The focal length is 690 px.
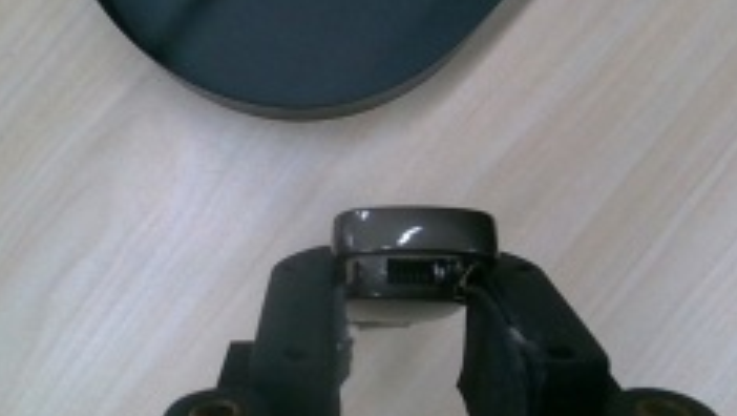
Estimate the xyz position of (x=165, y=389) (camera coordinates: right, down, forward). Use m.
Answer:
(-0.074, 0.066, 0.240)

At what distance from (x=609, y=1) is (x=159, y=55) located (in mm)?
160

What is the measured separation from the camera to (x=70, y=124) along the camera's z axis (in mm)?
242

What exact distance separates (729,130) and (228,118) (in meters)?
0.179

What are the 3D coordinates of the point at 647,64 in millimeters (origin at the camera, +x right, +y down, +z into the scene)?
(99, -51, 252)

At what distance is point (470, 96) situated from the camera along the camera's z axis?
24.9cm

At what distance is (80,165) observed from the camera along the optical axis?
0.241 m

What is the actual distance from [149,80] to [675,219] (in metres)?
0.195

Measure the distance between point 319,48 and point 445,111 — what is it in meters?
0.050

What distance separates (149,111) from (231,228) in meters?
0.051

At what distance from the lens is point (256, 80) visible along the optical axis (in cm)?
24.4

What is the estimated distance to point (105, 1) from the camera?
234 mm

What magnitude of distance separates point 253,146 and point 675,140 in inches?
5.94

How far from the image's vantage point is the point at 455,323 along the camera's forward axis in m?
0.246

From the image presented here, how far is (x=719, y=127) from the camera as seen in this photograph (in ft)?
0.828

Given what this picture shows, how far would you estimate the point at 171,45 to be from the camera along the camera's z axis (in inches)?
9.54

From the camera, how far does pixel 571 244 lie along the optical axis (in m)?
0.249

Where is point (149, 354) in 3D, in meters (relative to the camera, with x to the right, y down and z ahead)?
(-0.079, 0.053, 0.240)
